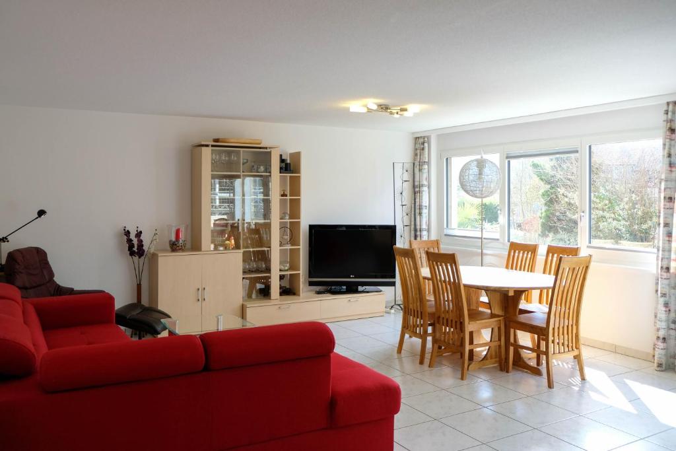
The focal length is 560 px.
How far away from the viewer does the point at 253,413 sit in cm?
269

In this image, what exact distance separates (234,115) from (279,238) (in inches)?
62.2

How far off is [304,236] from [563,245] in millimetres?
3078

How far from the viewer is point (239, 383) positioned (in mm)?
2666

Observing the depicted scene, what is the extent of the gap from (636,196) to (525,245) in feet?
3.78

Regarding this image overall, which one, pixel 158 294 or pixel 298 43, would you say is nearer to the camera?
pixel 298 43

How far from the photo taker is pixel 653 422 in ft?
12.4

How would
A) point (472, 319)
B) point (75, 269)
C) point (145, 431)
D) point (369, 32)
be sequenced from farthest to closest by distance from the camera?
1. point (75, 269)
2. point (472, 319)
3. point (369, 32)
4. point (145, 431)

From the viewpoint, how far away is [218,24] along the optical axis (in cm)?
296

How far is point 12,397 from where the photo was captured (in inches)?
88.7

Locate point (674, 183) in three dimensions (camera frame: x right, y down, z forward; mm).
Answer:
(2978, -374, 4992)

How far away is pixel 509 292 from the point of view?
4.78 m

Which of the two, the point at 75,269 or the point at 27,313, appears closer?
the point at 27,313

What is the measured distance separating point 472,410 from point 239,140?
12.5 ft

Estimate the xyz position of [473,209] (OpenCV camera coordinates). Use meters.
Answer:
(1.80, -0.21, 7.48)

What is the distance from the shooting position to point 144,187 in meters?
6.19

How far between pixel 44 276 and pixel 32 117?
5.35 feet

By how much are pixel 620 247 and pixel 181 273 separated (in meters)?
4.55

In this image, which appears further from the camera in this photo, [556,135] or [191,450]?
[556,135]

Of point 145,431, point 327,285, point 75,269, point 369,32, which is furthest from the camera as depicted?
point 327,285

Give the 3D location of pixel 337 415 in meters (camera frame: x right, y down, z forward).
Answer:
(0.00, 0.96, 2.86)

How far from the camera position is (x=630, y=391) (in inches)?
173

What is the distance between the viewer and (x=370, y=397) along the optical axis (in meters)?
2.95
